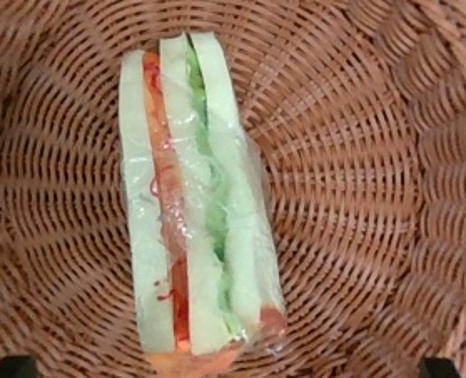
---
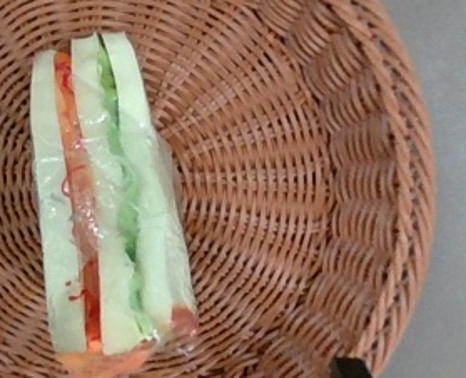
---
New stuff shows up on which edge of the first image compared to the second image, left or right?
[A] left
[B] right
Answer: A
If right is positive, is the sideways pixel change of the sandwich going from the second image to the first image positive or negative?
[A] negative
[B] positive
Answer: B
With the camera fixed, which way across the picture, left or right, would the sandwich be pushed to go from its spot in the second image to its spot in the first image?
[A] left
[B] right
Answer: B
